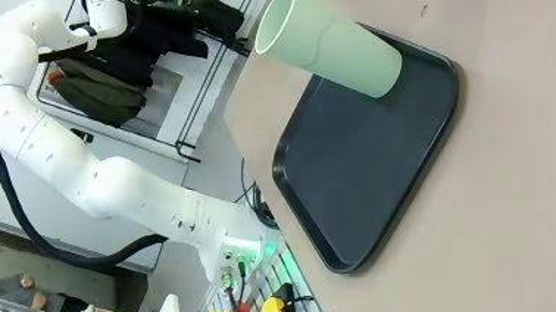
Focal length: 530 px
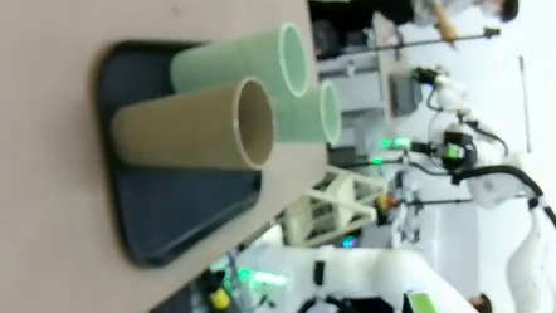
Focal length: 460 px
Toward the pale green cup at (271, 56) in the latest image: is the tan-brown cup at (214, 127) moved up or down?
Up.
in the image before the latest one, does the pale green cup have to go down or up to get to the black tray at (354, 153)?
Down.
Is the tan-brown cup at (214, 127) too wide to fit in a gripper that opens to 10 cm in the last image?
No.
